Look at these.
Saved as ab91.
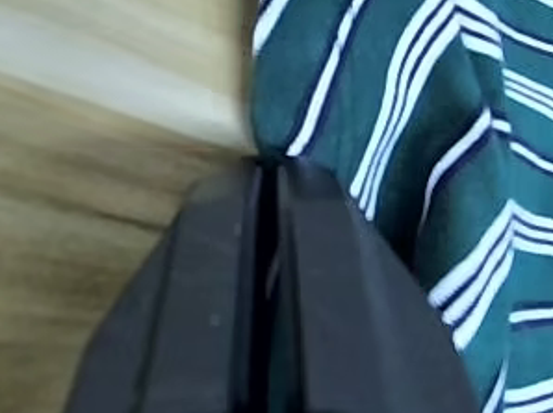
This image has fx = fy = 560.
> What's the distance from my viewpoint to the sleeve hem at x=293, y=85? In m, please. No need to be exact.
The sleeve hem at x=293, y=85 sits about 0.10 m away.
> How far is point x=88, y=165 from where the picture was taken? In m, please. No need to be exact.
Estimated at 0.09 m.
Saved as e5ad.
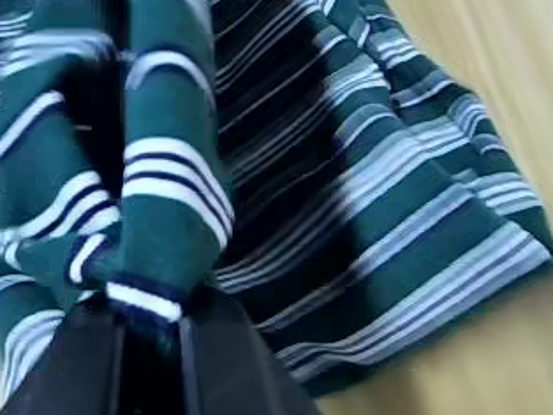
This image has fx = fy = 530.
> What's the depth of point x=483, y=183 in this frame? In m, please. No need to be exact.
Looks like 0.16 m.
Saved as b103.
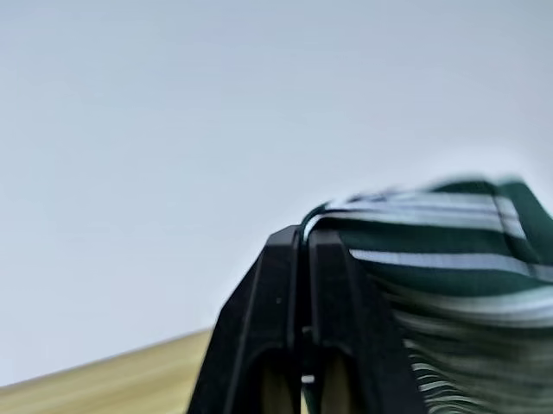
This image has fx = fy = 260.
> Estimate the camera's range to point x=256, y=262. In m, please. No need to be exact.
Its depth is about 0.07 m.
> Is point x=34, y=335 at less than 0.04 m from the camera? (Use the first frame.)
no
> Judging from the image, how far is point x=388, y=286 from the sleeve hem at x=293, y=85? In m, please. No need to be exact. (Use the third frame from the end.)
About 0.04 m.
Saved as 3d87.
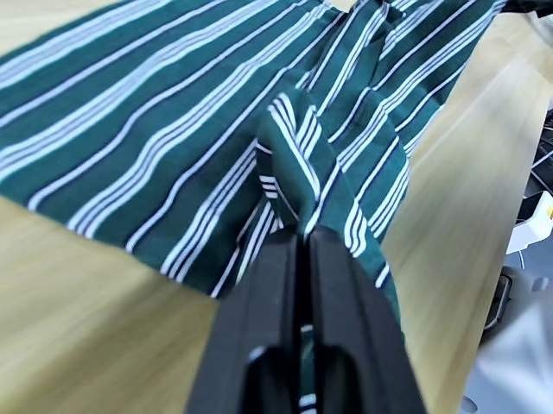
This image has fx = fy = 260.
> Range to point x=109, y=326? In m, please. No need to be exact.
The camera is 0.10 m from point x=109, y=326.
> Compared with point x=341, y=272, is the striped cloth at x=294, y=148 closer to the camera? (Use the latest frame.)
no
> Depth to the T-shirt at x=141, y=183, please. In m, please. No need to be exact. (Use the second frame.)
Somewhere near 0.08 m.
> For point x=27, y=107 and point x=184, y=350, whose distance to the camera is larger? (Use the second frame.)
It would be point x=27, y=107.
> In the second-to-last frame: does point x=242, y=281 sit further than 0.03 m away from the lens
yes
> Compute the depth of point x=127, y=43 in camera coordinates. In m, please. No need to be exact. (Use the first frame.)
The depth is 0.09 m.
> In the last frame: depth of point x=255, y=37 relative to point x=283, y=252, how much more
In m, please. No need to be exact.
By about 0.11 m.
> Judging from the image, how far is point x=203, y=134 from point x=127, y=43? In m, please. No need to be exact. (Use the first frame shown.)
~0.02 m
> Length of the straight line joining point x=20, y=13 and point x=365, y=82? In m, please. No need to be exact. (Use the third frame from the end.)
The distance is about 0.13 m.
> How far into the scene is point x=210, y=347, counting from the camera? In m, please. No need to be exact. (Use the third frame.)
It's about 0.06 m away.
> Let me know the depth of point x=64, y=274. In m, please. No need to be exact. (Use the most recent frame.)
0.10 m from the camera.
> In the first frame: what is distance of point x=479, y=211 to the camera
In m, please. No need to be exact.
The depth is 0.11 m.
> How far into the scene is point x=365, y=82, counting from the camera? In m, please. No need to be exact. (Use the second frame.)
Roughly 0.17 m from the viewpoint.
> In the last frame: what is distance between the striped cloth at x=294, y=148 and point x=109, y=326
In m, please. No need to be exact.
Best guess: 0.10 m.
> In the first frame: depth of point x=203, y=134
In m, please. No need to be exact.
Somewhere near 0.10 m.
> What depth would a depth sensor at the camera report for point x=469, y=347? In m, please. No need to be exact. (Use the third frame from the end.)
I'd say 0.15 m.
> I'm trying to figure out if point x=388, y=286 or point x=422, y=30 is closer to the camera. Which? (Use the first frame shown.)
Point x=388, y=286.
